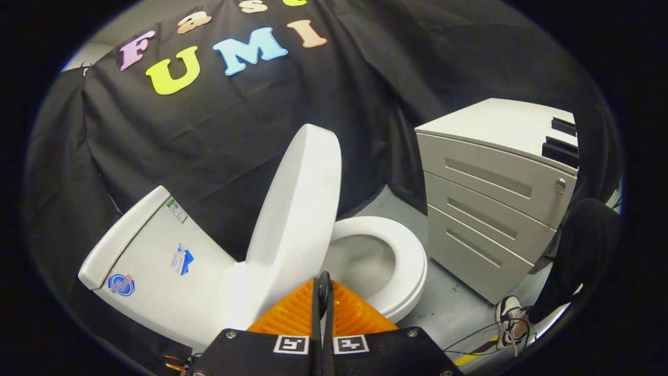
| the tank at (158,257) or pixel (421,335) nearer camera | pixel (421,335) |
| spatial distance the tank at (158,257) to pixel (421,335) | 37.2 cm |
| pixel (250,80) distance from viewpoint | 82.2 cm |
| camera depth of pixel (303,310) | 9.6 cm |
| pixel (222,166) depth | 87.1 cm |
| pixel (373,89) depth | 101.8 cm |
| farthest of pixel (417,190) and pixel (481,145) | pixel (417,190) |
